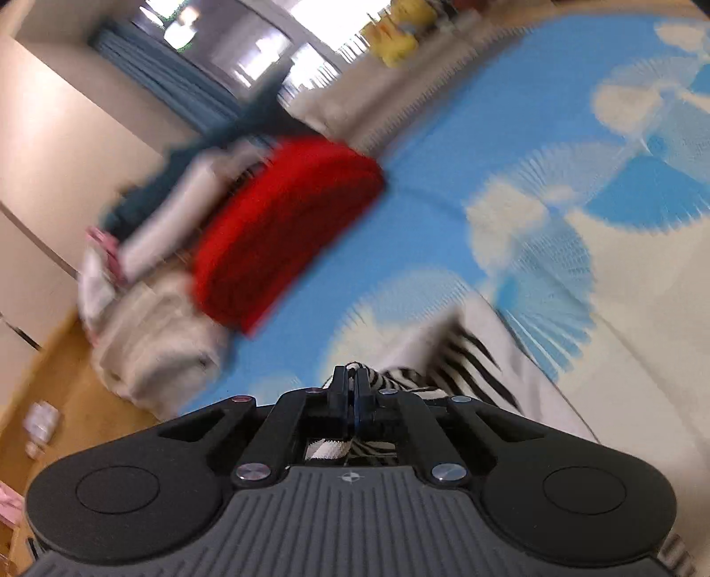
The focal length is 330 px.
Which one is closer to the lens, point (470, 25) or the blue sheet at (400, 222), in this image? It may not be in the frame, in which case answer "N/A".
blue sheet at (400, 222)

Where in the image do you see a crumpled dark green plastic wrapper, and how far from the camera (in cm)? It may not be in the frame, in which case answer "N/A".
N/A

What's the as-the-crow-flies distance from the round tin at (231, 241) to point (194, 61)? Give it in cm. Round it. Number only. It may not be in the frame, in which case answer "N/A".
N/A

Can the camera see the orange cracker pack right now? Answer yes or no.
No

